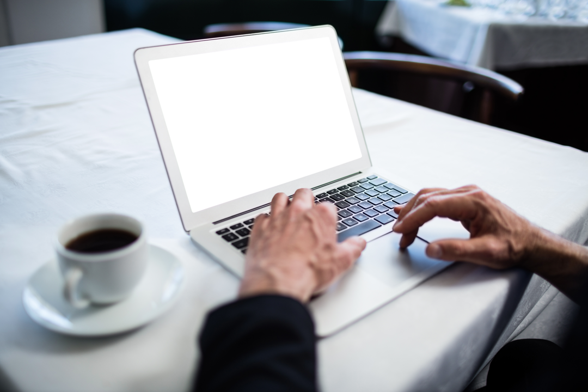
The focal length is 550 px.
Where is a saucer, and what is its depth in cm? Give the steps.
Pixel: (104, 316)
Edges: (26, 310), (181, 287)
Size in pixels = sqrt((181 - 26)**2 + (310 - 287)**2) = 157 px
Physical size ~ 15.0 cm
Depth = focal length * physical size / size in pixels = 550 * 15.0 / 157 = 52.5 cm
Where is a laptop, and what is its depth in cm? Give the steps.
Pixel: (273, 149)
Edges: (175, 44), (400, 293)
Size in pixels = sqrt((400 - 175)**2 + (293 - 44)**2) = 336 px
Physical size ~ 41.9 cm
Depth = focal length * physical size / size in pixels = 550 * 41.9 / 336 = 68.6 cm
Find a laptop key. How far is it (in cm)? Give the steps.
Pixel: (358, 230)
Edges: (337, 238), (379, 222)
Size in pixels = sqrt((379 - 337)**2 + (238 - 222)**2) = 45 px
Physical size ~ 5.4 cm
Depth = focal length * physical size / size in pixels = 550 * 5.4 / 45 = 66.0 cm
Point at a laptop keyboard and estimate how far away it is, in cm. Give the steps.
Pixel: (350, 205)
Edges: (219, 235), (413, 194)
Size in pixels = sqrt((413 - 219)**2 + (235 - 194)**2) = 198 px
Physical size ~ 25.5 cm
Depth = focal length * physical size / size in pixels = 550 * 25.5 / 198 = 70.8 cm
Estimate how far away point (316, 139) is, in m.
0.754
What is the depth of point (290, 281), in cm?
51.2
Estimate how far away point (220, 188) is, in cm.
66.0
